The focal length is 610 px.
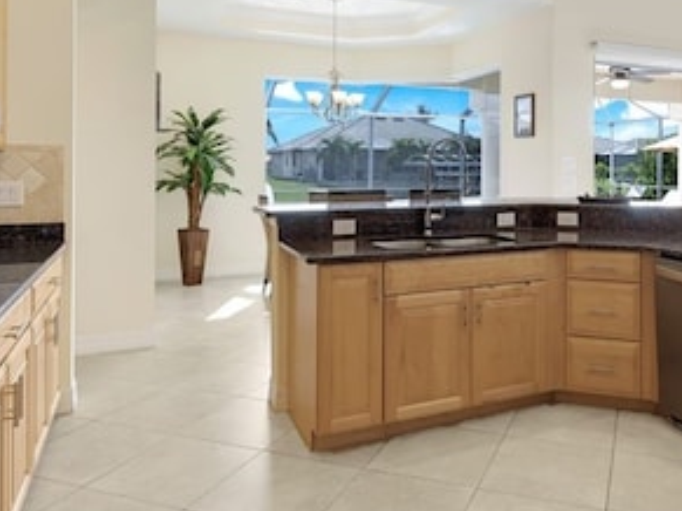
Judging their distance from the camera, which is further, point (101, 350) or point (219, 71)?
point (219, 71)

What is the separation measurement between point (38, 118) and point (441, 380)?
92.7 inches

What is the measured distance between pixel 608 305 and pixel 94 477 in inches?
97.7

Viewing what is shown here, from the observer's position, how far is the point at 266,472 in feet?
9.22

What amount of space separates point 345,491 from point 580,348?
4.73 ft

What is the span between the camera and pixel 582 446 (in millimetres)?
2807

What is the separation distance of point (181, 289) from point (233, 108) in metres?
2.13

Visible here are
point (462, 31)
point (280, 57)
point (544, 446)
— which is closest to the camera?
point (544, 446)

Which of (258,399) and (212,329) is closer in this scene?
(258,399)

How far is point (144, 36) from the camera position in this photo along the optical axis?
427cm

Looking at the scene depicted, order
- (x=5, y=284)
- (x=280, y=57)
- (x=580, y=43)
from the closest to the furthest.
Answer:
(x=5, y=284), (x=580, y=43), (x=280, y=57)

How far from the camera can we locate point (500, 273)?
10.0 ft

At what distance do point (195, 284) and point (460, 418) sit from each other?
4.27 meters

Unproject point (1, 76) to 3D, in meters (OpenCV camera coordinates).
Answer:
(-1.54, -0.86, 3.04)

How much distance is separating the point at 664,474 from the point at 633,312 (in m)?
0.84

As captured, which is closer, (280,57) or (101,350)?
(101,350)

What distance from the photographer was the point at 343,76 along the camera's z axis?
24.8ft

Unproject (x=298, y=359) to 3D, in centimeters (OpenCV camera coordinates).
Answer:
(-17, 49, 316)

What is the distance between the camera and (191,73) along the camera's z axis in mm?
7057

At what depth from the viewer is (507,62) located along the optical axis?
5.29 m

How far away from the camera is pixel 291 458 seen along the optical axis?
115 inches

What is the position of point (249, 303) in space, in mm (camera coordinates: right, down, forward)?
(-779, 396, 5978)

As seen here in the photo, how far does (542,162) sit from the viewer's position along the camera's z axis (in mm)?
4745
